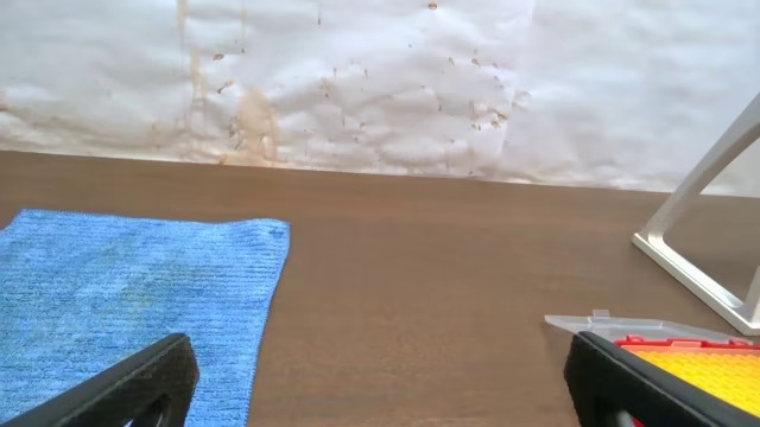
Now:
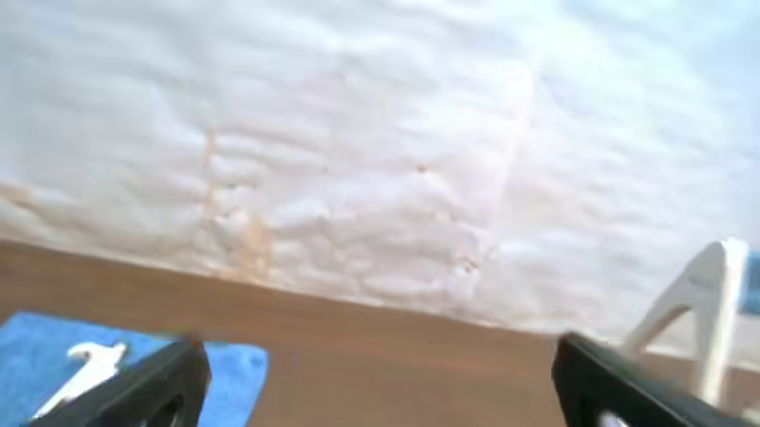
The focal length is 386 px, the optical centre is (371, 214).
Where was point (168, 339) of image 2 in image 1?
[182, 221]
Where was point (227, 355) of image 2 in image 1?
[244, 229]
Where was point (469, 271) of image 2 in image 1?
[496, 123]
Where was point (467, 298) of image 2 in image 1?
[496, 155]
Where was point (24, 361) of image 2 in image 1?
[38, 250]
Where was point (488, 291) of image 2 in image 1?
[519, 145]
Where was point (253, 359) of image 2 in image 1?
[273, 231]
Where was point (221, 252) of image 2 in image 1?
[222, 134]
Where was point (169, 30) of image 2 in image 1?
out of view
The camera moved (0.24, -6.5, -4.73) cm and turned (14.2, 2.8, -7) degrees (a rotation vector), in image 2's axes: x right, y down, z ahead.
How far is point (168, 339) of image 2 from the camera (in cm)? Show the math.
Match in image 1: (182, 221)
Lens distortion: small
Corrected for the turn = (182, 221) rotated by (-14.2, -2.8, 7) degrees = (147, 294)
Disparity in y = 294 − 339 = -45 px
Pixels from centre = 294 − 214 = 80 px
Depth = (focal length × move down − pixels from centre × move ahead) ÷ disparity = (386 × (-6.5) − 80 × (-4.73)) ÷ (-45) = (-2509 − (-378.4)) ÷ (-45) = -2130.6 ÷ (-45) = 47.3 cm
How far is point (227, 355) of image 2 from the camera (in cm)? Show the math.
Match in image 1: (244, 229)
Lens distortion: small
Corrected for the turn = (244, 229) rotated by (-14.2, -2.8, 7) degrees = (211, 311)
Disparity in y = 311 − 355 = -44 px
Pixels from centre = 311 − 214 = 97 px
Depth = (focal length × move down − pixels from centre × move ahead) ÷ disparity = (386 × (-6.5) − 97 × (-4.73)) ÷ (-44) = (-2509 − (-458.81)) ÷ (-44) = -2050.19 ÷ (-44) = 46.6 cm
